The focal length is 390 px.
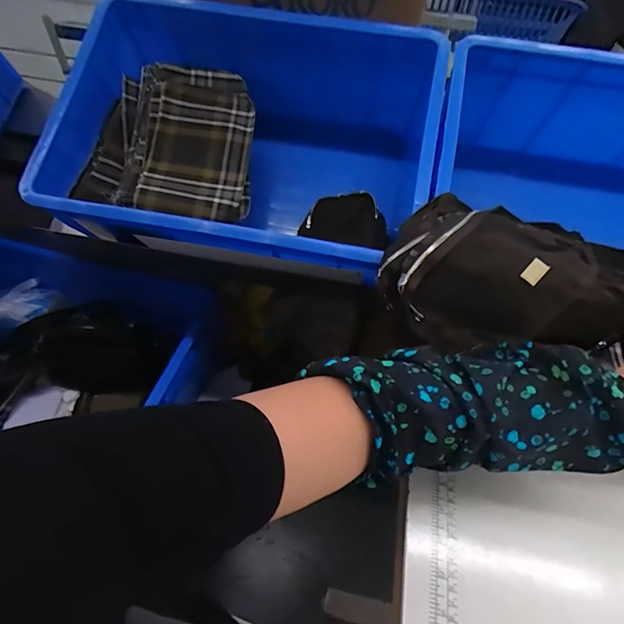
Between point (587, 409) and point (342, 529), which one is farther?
point (342, 529)

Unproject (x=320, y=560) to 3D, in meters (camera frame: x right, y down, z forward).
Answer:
(0.021, 0.583, 0.904)

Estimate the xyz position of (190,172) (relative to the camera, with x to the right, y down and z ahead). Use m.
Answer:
(-0.179, -0.206, 0.568)

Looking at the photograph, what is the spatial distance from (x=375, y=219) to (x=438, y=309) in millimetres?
225

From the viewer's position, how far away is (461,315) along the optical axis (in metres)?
0.430

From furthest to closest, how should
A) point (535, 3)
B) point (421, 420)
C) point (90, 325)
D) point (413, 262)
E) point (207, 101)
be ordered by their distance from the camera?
point (535, 3) > point (90, 325) > point (207, 101) > point (413, 262) > point (421, 420)

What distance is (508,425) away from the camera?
290 mm

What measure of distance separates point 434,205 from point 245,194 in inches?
11.30

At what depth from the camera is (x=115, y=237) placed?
1.729 ft

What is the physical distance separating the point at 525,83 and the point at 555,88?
4.3 centimetres

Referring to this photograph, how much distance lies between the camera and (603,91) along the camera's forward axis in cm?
56.3

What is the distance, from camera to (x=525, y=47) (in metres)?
0.528

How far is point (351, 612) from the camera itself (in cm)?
80.3

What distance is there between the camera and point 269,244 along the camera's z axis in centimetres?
48.1

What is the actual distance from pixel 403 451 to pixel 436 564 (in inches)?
4.81

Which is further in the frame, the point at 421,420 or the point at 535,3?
the point at 535,3

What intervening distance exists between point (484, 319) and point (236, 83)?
499mm

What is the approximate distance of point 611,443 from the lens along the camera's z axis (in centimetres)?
29.9

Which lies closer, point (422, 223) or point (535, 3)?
point (422, 223)

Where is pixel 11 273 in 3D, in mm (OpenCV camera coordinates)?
(-582, -75, 746)

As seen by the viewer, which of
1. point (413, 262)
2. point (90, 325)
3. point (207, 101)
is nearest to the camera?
point (413, 262)

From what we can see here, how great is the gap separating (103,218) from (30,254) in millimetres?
373

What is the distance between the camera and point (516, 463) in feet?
0.996
